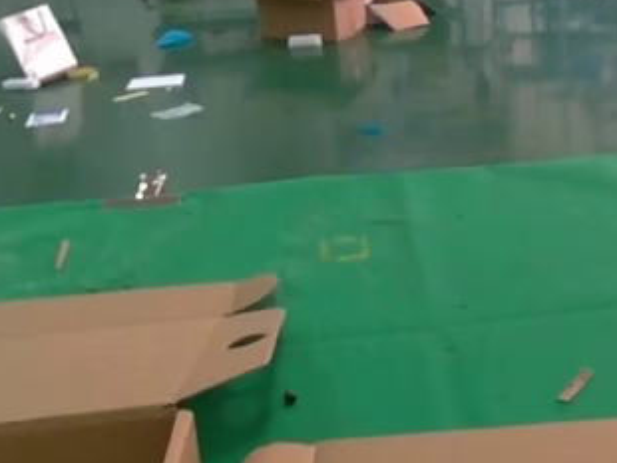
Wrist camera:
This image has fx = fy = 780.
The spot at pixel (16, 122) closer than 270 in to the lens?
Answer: yes
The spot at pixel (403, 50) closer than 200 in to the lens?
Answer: yes
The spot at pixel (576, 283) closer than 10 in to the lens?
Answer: no
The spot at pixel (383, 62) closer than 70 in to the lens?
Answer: no
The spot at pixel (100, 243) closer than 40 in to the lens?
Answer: yes
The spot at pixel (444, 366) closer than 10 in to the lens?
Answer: no
